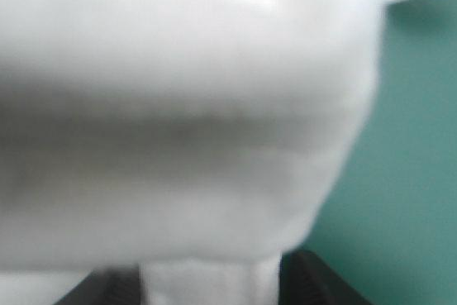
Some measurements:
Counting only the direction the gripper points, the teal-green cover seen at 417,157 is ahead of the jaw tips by 0.013 metres.
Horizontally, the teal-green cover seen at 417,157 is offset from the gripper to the right.
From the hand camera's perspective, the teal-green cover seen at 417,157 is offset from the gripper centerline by 0.034 metres up.
